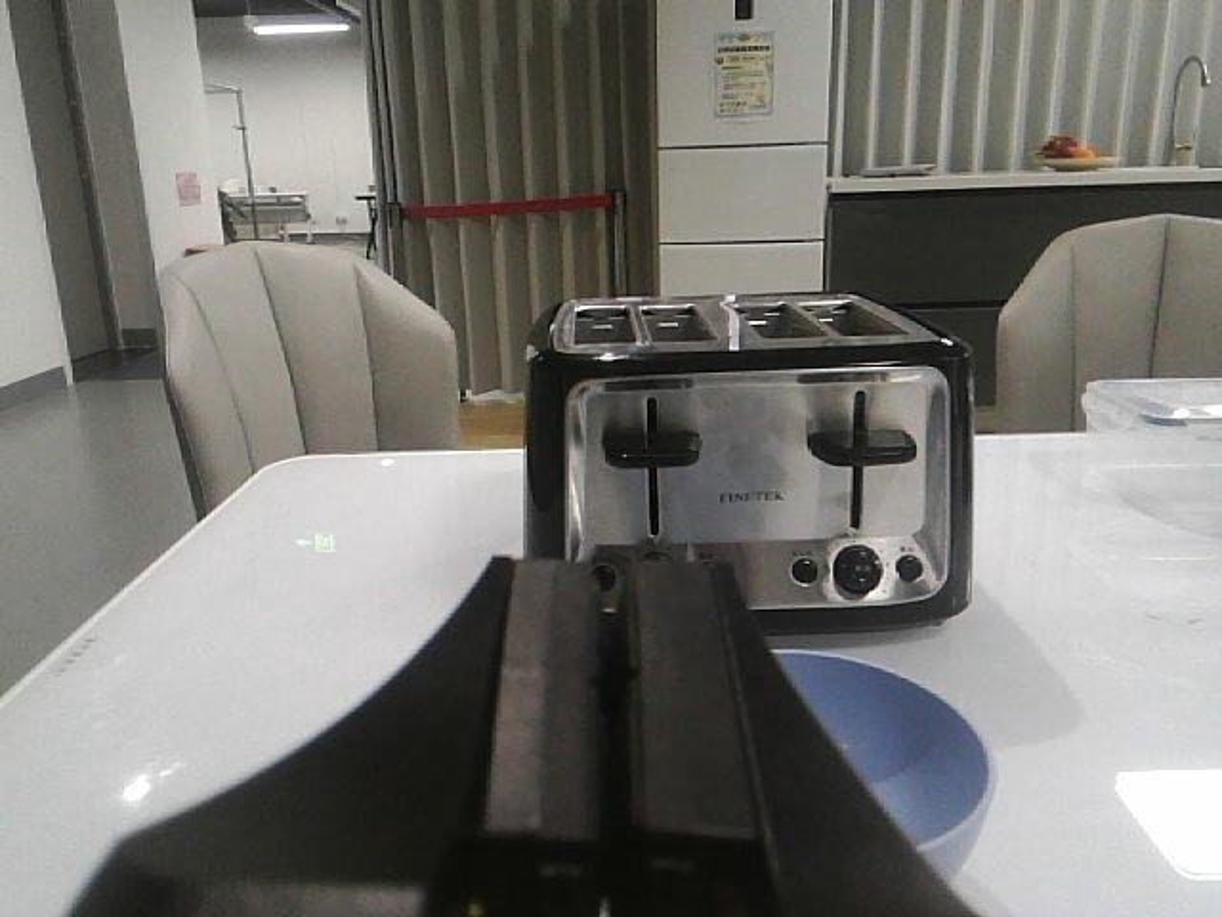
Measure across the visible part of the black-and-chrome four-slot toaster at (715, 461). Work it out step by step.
True size ≈ 25.0 cm
Opposite edges: (526, 461), (970, 461)
Size in pixels = 970 - 526 = 444 px
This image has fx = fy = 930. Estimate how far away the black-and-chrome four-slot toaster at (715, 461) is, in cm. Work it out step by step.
Depth = focal length × true size / size in pixels = 930 × 25.0 / 444 = 52.4 cm
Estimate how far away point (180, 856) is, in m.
0.06
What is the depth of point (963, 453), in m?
0.53
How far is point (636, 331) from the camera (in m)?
0.60
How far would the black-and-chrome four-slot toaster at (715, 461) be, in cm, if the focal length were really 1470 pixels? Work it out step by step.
Depth = focal length × true size / size in pixels = 1470 × 25.0 / 444 = 82.8 cm
